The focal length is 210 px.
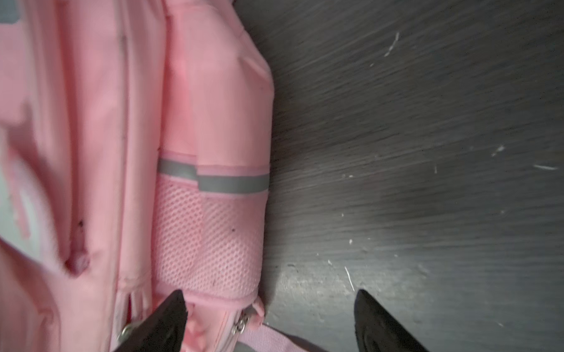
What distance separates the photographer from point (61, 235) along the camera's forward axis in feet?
0.354

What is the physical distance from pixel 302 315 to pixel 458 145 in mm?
147

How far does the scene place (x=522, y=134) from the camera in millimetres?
103

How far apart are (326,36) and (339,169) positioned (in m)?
0.077

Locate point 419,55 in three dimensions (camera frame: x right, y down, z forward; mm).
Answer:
(71, -59, 114)

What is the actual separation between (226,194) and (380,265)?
0.342 ft

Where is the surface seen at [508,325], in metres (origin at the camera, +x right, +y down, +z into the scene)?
(0.116, 0.072, 0.114)

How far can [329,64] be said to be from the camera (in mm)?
132

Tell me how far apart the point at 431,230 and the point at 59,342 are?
0.237 m

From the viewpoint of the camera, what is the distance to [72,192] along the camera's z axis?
0.111 meters

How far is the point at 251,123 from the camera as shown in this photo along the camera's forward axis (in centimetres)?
11.3

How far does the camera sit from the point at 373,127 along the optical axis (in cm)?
12.7

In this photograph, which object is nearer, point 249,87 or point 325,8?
point 249,87

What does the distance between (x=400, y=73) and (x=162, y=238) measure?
0.166 m

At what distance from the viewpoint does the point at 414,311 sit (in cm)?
13.1

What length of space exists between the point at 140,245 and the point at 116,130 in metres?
0.062

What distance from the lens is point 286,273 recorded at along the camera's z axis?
16.5 centimetres

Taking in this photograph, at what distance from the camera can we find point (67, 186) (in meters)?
0.107

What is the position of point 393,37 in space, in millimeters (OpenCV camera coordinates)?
(59, -70, 118)

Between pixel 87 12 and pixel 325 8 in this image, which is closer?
pixel 87 12
